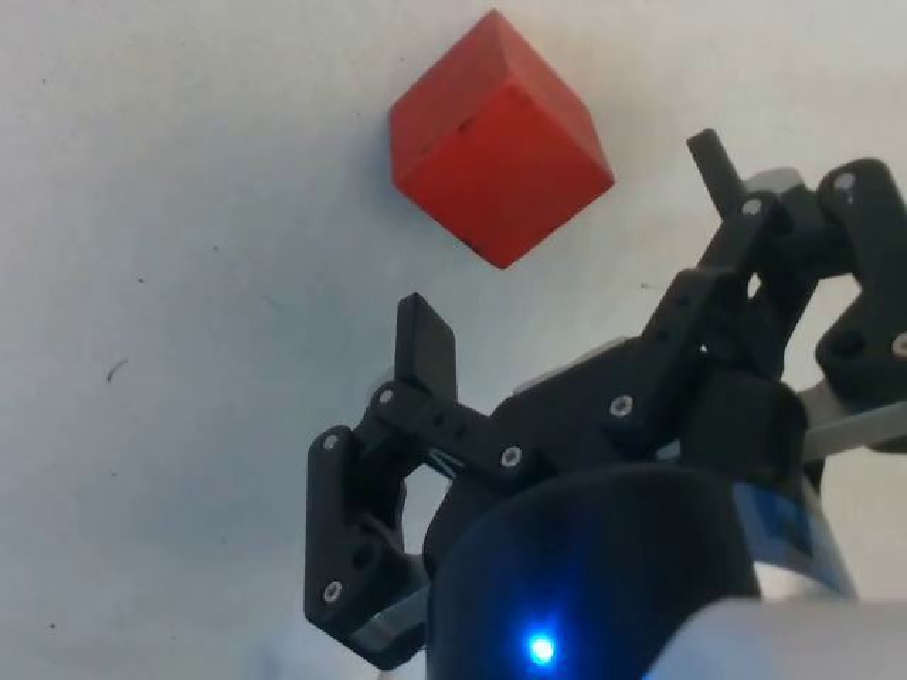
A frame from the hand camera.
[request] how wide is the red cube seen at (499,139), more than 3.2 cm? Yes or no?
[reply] yes
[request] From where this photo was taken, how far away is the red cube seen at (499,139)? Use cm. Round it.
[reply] 25
